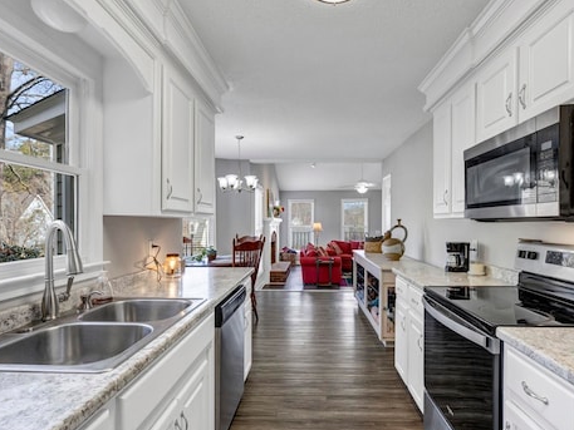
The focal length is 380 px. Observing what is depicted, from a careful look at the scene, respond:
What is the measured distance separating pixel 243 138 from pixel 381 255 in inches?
97.5

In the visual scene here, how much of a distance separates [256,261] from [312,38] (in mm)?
3241

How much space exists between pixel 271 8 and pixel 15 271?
5.81 ft

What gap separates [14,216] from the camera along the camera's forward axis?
163 cm

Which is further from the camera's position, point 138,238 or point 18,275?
point 138,238

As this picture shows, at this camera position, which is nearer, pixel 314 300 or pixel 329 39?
pixel 329 39

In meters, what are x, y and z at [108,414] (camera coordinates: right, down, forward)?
(-0.44, 0.50, 0.95)

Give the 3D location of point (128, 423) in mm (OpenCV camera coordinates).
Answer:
(-429, 569, 1033)

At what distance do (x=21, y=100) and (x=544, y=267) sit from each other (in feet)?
8.45

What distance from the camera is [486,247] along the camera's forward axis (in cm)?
283

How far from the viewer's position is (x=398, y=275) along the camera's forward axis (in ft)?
9.80

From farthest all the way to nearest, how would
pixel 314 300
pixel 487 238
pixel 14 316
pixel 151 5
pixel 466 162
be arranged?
pixel 314 300 > pixel 487 238 > pixel 466 162 > pixel 151 5 > pixel 14 316

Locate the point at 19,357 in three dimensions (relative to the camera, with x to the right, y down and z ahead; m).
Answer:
(-0.89, 0.48, 1.29)

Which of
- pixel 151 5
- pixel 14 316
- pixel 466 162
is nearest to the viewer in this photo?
pixel 14 316

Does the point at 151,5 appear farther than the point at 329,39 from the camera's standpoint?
No

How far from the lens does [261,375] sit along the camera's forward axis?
308cm

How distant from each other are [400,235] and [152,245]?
12.4 feet

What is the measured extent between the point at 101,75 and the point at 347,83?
1.87 metres

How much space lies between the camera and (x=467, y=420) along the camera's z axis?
1553 mm

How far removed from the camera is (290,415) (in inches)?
96.3

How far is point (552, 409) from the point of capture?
1.03m

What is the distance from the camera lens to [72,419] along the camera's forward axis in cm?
78

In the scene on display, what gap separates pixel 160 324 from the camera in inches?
57.6
